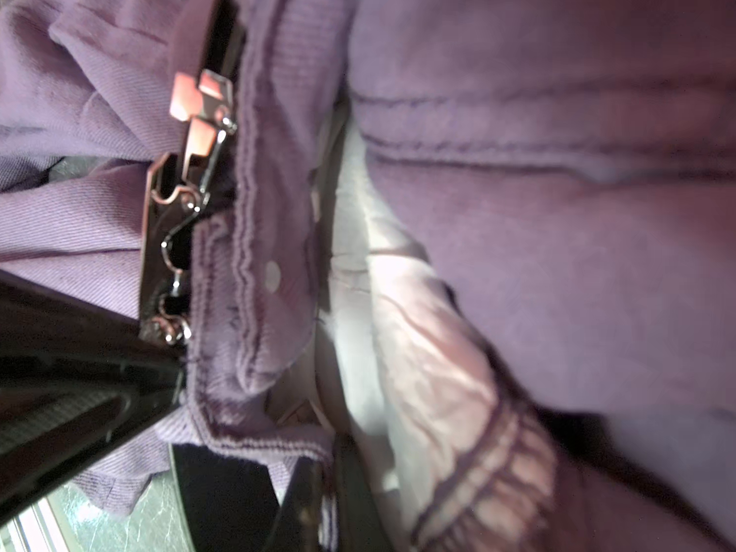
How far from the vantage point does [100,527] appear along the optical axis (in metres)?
0.18

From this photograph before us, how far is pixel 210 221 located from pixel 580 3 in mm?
75

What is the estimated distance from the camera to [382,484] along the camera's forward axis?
0.267ft

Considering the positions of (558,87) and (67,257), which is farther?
(67,257)

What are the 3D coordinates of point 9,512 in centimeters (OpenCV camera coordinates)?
(-7.3, 4.5, 5.9)

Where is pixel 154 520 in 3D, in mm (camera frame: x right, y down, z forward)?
(-114, 121, 164)

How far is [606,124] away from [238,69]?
66 millimetres

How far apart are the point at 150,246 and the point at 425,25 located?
2.88 inches

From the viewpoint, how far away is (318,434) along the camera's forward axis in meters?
0.09

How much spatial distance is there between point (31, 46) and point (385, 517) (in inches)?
9.17

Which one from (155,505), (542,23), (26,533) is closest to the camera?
(542,23)

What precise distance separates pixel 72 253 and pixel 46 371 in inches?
4.30

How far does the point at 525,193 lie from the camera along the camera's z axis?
5.5 centimetres

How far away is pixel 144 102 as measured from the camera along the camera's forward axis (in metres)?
0.12

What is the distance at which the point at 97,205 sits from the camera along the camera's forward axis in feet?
0.42

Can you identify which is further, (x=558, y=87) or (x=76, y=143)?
(x=76, y=143)

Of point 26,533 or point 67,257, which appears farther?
point 26,533

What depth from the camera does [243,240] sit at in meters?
0.07

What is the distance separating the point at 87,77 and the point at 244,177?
0.13m

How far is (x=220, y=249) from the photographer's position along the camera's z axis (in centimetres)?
7.3

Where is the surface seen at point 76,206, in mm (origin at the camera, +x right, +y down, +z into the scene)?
(-128, -28, 129)

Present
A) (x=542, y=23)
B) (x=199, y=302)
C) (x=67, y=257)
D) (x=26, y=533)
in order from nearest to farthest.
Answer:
(x=542, y=23), (x=199, y=302), (x=67, y=257), (x=26, y=533)

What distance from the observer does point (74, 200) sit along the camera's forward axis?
5.10 inches
